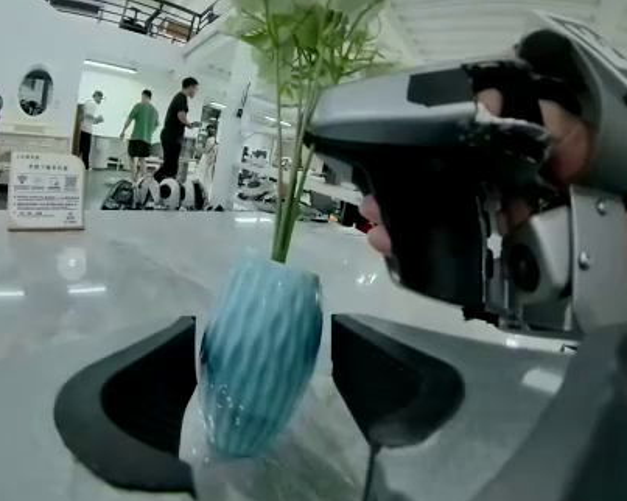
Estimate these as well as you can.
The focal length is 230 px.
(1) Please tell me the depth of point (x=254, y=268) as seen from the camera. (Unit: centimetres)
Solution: Around 6.5 cm.
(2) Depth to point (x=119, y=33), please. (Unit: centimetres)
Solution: Around 196.9 cm.
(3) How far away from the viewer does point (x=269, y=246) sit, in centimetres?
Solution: Around 43.0 cm.
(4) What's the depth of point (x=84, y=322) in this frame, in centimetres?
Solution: Around 14.3 cm.
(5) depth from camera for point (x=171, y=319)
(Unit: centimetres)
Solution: Around 19.4 cm.
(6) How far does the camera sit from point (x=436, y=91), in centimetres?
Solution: Around 9.0 cm.
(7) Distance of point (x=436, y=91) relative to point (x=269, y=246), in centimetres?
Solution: Around 37.3 cm.
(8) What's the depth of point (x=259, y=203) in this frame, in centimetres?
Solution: Around 225.1 cm.
